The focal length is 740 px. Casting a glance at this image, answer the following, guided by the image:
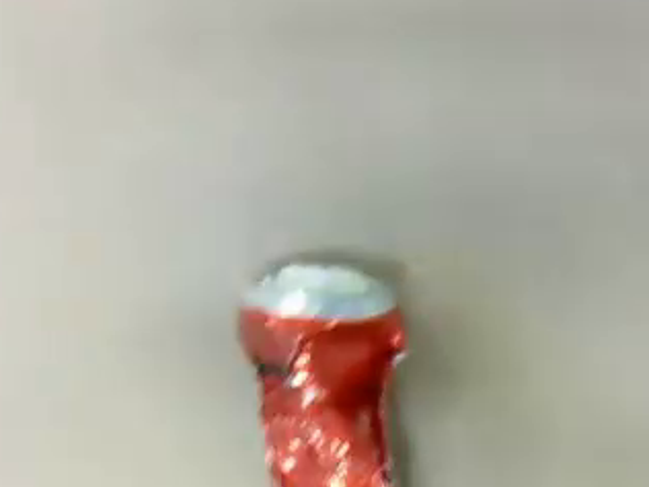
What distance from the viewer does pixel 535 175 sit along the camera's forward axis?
10.04 inches

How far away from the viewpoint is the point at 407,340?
0.872ft

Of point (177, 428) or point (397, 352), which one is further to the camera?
point (177, 428)

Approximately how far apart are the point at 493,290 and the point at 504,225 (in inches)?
0.93

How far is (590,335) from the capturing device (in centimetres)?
25.9

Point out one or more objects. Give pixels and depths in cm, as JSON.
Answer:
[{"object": "red can", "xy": [327, 451], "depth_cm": 23.3}, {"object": "table", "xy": [52, 148], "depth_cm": 27.1}]

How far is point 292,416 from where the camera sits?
0.23 m

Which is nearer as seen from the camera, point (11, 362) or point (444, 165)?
point (444, 165)

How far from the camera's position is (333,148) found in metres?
0.26

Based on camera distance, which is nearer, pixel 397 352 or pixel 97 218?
pixel 397 352

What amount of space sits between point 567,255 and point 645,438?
7.8cm

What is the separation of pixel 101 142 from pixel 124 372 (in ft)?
0.29

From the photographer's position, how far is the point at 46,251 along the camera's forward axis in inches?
10.87

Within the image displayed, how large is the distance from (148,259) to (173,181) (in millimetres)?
31

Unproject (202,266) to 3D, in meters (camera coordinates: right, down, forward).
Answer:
(-0.045, 0.008, 0.270)

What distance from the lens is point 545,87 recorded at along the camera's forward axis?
25.1 cm

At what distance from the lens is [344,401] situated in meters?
0.23

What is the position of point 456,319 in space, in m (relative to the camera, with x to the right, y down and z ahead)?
(0.047, 0.027, 0.263)
